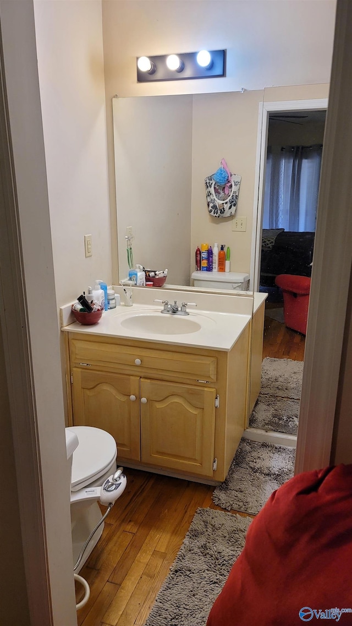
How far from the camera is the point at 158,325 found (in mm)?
2449

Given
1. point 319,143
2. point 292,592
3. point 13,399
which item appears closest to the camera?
point 292,592

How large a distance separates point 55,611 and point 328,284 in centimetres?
111

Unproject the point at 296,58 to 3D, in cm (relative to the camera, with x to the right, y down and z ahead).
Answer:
(56, -118, 211)

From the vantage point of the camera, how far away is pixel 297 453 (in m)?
0.91

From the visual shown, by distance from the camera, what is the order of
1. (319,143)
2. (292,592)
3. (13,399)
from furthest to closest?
(319,143) → (13,399) → (292,592)

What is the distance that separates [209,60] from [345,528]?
2.17 metres

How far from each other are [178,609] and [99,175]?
2.02 metres

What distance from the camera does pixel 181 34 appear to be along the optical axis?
2242mm

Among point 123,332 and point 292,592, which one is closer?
point 292,592

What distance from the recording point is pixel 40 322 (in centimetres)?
106

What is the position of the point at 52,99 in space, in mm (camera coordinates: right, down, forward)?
(-550, -948, 2027)

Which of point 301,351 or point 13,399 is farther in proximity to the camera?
point 301,351

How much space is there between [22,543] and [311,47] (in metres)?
2.26

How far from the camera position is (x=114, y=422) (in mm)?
2281

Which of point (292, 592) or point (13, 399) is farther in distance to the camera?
point (13, 399)

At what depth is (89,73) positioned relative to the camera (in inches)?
90.4

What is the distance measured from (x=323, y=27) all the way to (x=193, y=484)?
2211mm

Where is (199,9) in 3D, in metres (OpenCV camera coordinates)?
(0.11, -1.45, 2.18)

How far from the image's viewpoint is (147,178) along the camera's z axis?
2.51m

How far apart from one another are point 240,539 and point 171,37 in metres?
2.35

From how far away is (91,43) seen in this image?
89.7 inches

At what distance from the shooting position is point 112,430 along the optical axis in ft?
7.52
